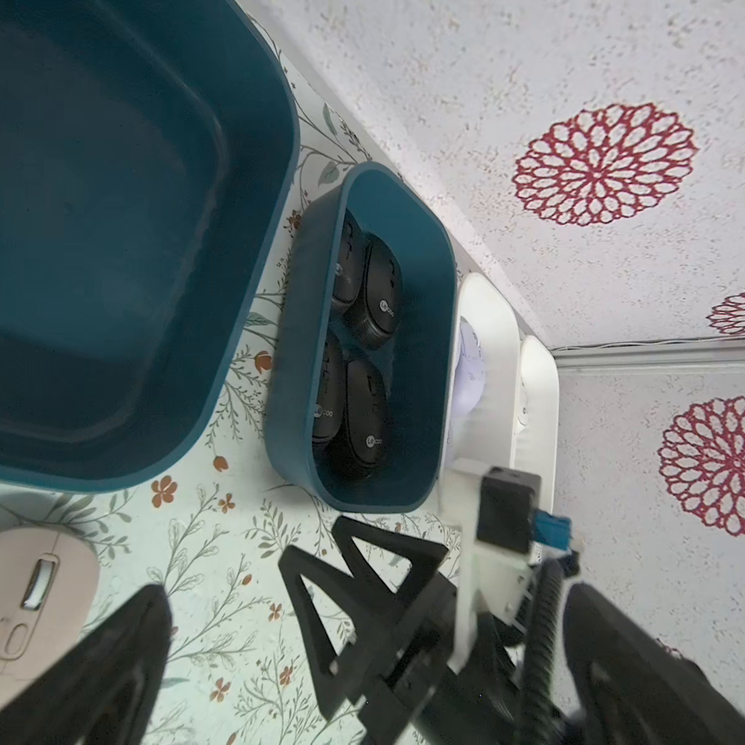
In the photo, the small teal bin @ x=411, y=361 is found to the right of the gripper.
